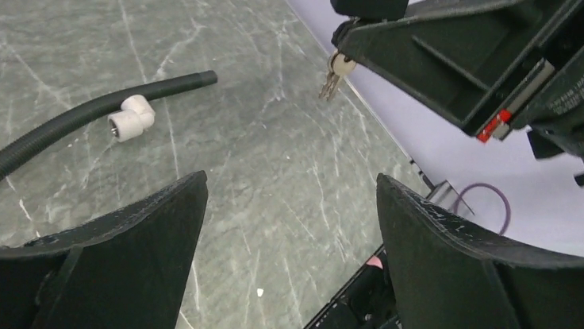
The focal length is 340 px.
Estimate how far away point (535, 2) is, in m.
0.160
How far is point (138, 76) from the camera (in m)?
0.521
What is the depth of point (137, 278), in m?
0.088
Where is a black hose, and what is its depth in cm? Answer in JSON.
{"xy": [48, 126], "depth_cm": 40.6}
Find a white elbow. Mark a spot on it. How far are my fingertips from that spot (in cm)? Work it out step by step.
Where the fingertips would meet: at (290, 180), depth: about 14.9 cm
White elbow: at (130, 118), depth: about 44.5 cm
Forward = object depth - fingertip depth = 44.5 - 14.9 = 29.6 cm
Right of the fingertips: about -22.1 cm
Down from the fingertips: about -4.6 cm
Total distance = sqrt(forward^2 + right^2 + down^2) = sqrt(29.6^2 + (-22.1)^2 + (-4.6)^2) = 37.2 cm
